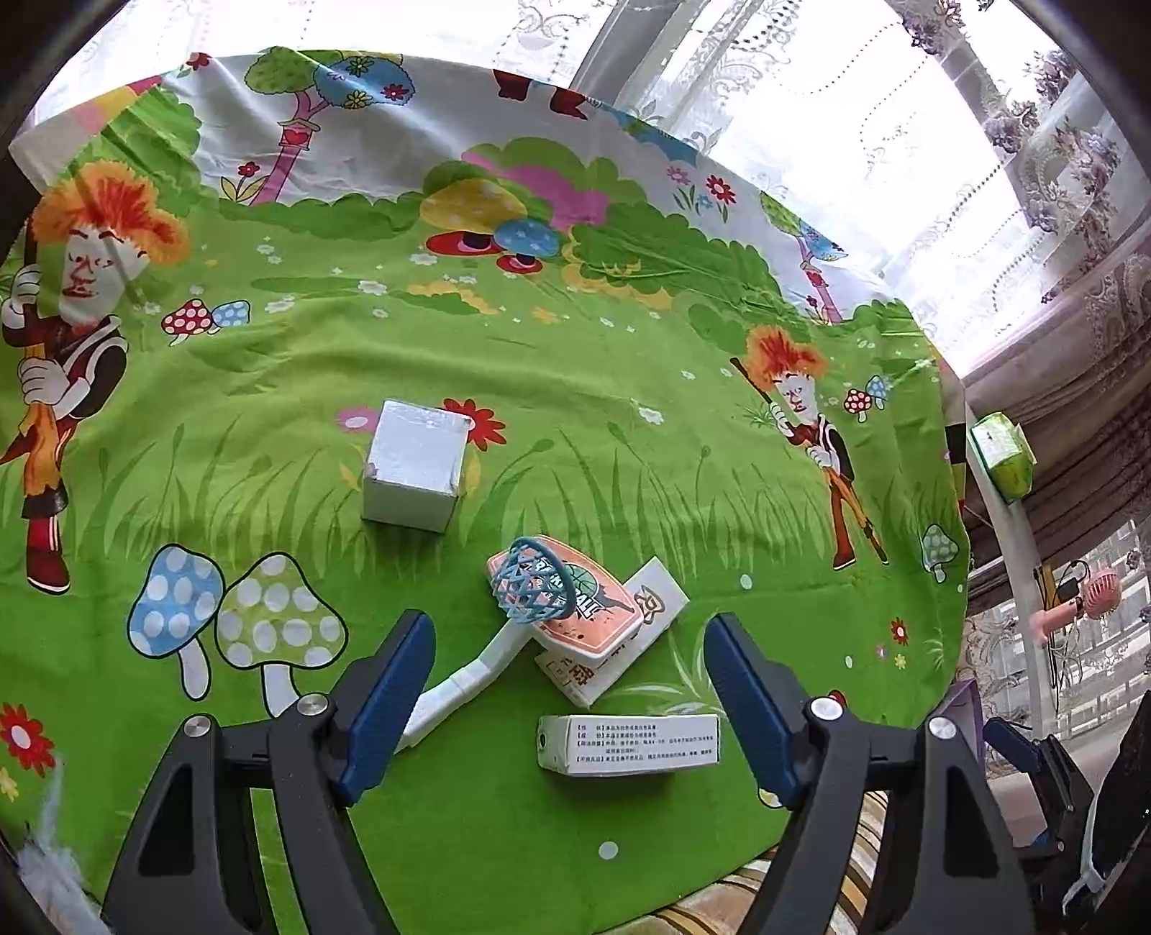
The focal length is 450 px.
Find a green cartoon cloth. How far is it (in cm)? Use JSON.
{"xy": [576, 360], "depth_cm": 29.2}
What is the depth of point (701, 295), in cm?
38.7
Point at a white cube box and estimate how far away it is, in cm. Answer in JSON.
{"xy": [414, 468], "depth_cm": 16.9}
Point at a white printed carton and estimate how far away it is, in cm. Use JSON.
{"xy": [630, 745], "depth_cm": 15.2}
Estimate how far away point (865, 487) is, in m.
0.39
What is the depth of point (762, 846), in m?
0.18
